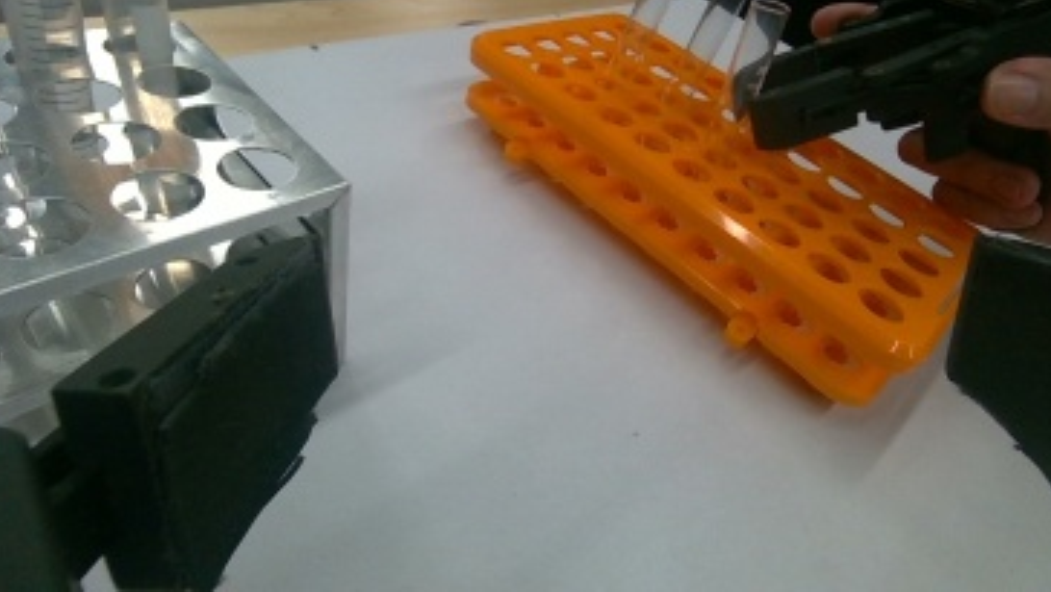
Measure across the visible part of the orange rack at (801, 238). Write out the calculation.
Real span ≈ 23.6 cm
Edges: (472, 54), (939, 336)
Span in the image = sqrt((939 - 472)^2 + (336 - 54)^2) = 546 px
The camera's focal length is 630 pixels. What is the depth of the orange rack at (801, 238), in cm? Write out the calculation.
Depth = focal length * real span / span in the image = 630 * 23.6 / 546 = 27.2 cm
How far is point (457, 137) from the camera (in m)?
0.33
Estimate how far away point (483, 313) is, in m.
0.24
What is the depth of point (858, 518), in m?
0.22
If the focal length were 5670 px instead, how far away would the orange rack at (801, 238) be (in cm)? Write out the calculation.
Depth = focal length * real span / span in the image = 5670 * 23.6 / 546 = 245.1 cm
